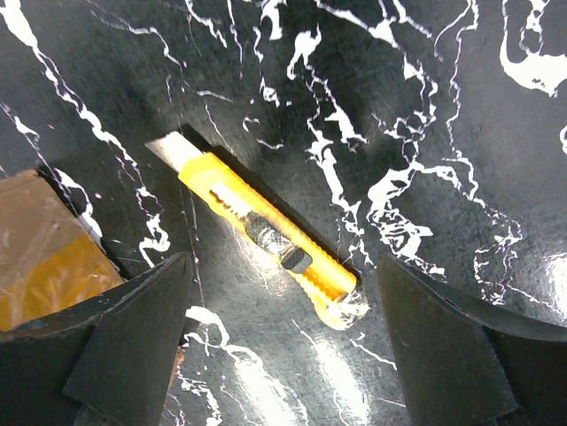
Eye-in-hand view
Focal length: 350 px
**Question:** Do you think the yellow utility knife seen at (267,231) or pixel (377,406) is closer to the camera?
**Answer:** The yellow utility knife seen at (267,231) is closest.

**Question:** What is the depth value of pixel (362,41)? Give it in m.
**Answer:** About 0.15 m.

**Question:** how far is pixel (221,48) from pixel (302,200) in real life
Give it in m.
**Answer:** About 0.08 m, straight-line.

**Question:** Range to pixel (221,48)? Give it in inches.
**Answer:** It's 6 in away.

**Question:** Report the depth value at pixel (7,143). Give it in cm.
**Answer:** I'd say 19 cm.

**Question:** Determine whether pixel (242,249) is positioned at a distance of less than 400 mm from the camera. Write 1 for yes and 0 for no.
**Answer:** 1

